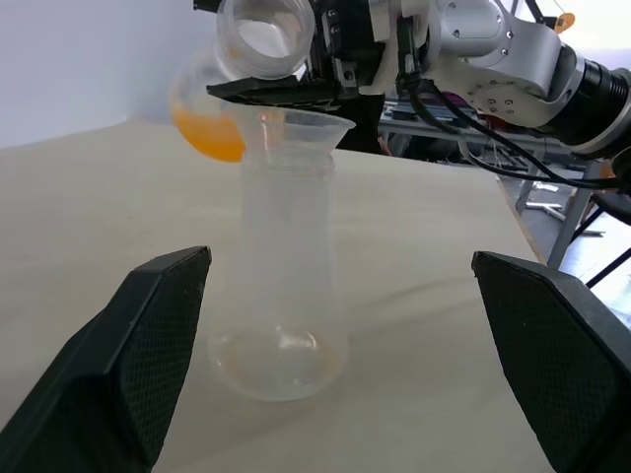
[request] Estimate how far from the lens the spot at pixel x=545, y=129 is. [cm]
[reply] It's about 29.1 cm away.
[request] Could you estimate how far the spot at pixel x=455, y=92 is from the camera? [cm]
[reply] Somewhere near 27.9 cm.
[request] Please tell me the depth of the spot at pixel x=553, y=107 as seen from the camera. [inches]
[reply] 10.7 in.
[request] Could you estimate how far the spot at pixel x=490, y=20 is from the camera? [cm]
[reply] I'd say 24.0 cm.
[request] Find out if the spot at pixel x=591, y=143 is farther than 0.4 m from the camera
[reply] No
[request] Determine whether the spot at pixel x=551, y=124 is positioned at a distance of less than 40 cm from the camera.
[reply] Yes
